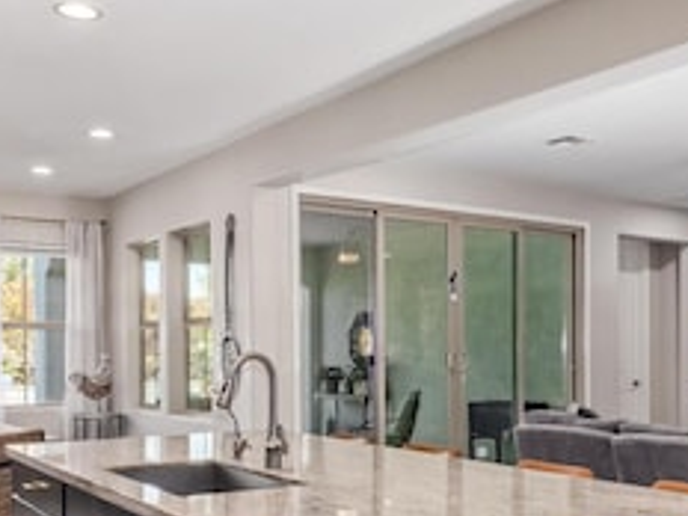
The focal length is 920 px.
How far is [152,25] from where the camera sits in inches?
157

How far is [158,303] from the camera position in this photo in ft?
24.8

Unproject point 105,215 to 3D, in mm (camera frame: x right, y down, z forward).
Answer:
(-2018, -339, 8321)

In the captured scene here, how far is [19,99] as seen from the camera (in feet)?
16.9

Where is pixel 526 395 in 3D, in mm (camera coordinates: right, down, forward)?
(1495, 1129, 7338)

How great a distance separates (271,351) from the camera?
229 inches

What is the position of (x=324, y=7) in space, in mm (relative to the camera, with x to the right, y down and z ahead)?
(-57, -952, 3698)

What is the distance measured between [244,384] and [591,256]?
341cm

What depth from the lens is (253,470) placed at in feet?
9.49

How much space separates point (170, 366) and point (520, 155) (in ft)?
10.1

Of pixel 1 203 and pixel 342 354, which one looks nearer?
pixel 342 354

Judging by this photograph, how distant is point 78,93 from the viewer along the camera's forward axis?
5.04m

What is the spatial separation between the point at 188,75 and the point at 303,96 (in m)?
0.61

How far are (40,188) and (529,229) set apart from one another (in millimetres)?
3970

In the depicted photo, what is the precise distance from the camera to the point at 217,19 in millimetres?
3888

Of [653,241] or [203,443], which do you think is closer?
[203,443]

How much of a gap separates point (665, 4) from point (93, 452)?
8.22 feet

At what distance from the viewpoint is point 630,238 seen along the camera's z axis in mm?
8475

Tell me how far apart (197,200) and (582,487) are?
4696 mm

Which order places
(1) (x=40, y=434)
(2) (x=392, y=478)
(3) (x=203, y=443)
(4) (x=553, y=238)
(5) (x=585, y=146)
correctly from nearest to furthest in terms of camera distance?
(2) (x=392, y=478), (3) (x=203, y=443), (1) (x=40, y=434), (5) (x=585, y=146), (4) (x=553, y=238)

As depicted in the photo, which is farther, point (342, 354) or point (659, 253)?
point (659, 253)

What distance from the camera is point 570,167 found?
6735 mm

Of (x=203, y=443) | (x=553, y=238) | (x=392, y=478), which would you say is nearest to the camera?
(x=392, y=478)
